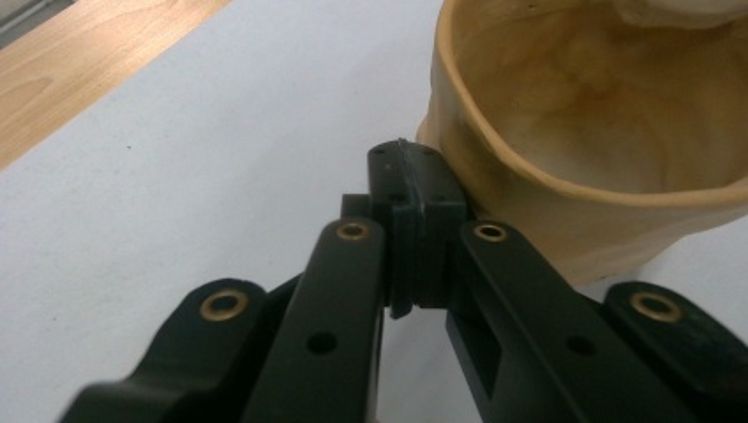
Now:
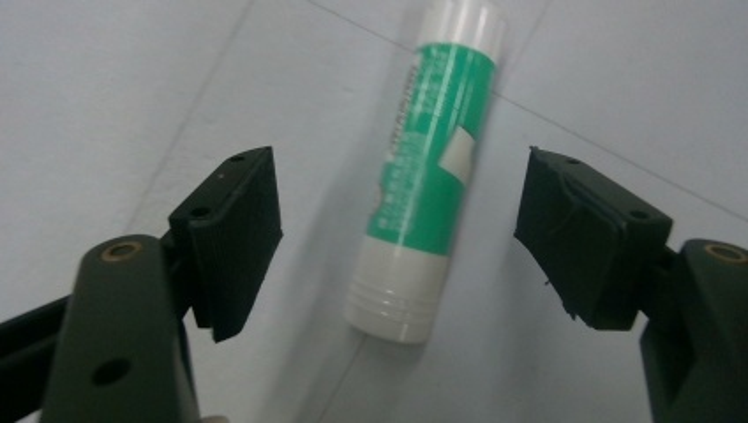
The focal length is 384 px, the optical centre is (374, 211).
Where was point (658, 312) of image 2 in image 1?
on the gripper
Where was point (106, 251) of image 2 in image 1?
on the gripper
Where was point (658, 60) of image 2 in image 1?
out of view
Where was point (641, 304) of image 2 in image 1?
on the gripper
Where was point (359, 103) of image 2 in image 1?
out of view
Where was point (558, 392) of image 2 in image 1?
out of view
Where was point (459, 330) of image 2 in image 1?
out of view
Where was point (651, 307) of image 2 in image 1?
on the gripper
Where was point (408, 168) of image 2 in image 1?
out of view
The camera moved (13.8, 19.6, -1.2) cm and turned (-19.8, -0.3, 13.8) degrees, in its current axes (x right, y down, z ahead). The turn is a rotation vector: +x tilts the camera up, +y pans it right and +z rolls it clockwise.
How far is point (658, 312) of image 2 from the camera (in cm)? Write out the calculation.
In image 1: it moves with the camera, so can't triangulate
Depth by eye ≈ 7.0 cm
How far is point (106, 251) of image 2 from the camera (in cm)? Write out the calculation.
In image 1: it moves with the camera, so can't triangulate
Depth by eye ≈ 7.3 cm
